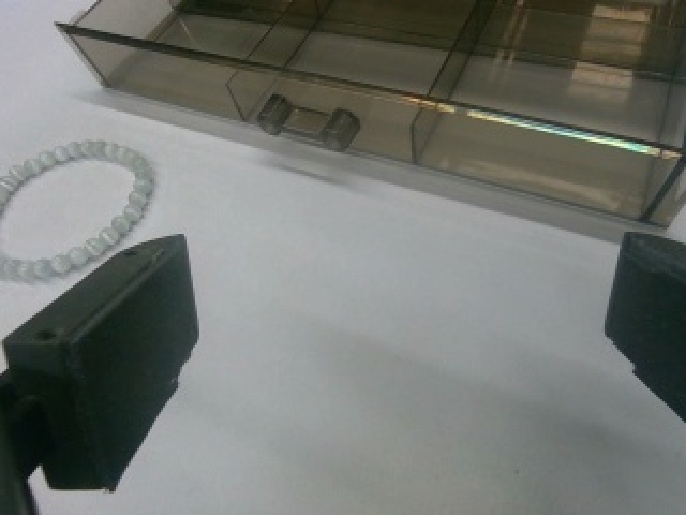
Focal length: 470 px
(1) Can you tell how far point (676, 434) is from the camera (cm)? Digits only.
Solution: 10.4
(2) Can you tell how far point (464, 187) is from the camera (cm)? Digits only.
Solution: 15.2
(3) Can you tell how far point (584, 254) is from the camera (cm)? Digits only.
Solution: 13.2
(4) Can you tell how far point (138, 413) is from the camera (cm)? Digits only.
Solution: 7.2
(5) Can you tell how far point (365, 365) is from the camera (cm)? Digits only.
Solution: 12.6
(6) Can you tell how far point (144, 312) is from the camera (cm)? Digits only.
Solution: 7.5
